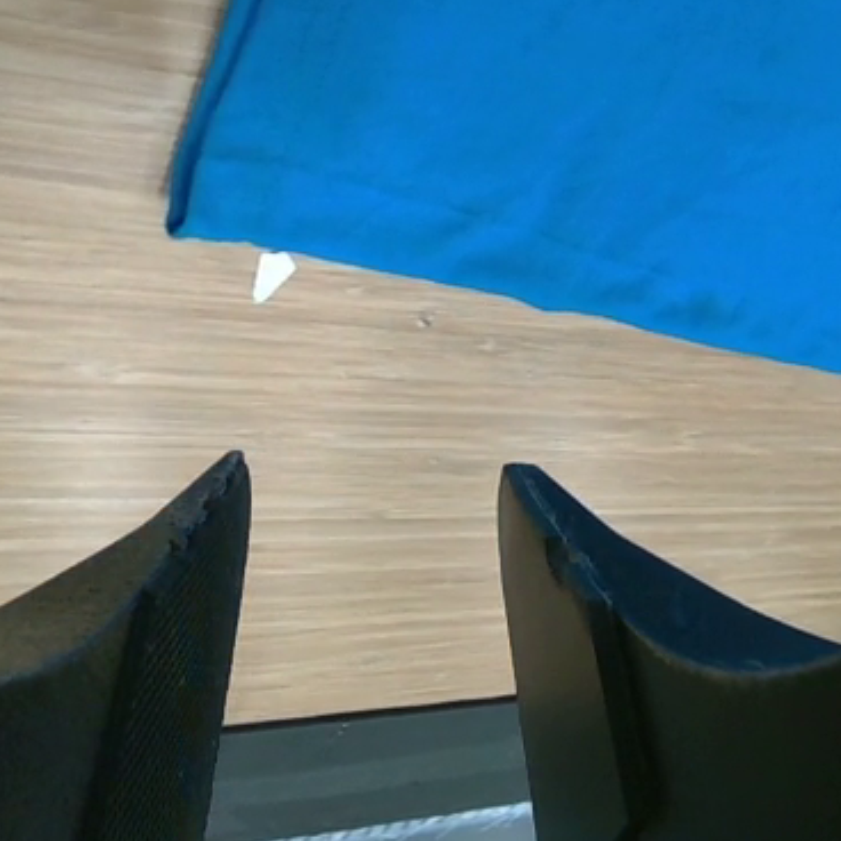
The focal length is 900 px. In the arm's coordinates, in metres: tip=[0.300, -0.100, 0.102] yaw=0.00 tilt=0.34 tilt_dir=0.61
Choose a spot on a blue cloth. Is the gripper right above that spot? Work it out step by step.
Blue cloth: pixel (741, 81)
Spot straight below the gripper: (279, 222)
Offset right in the picture ≈ 0.119 m
Offset up in the picture ≈ 0.024 m
Picture right, in the arm's axes = (cos(yaw), sin(yaw)) = (cos(0.00), sin(0.00)) = (1.000, 0.000)
Picture up, in the arm's axes = (-sin(yaw), cos(yaw)) = (0.000, 1.000)
Move = offset right × picture right + offset up × picture up = 0.119 × (1.000, 0.000) + 0.024 × (0.000, 1.000) = (0.119, 0.024) m
Target = tip + move = (0.300, -0.100) + (0.119, 0.024) = (0.419, -0.076) m
Length of the move = √(0.119² + 0.024²) = 0.121 m
Lined up (within 0.02 m)? 0.121 ≥ 0.02, so no
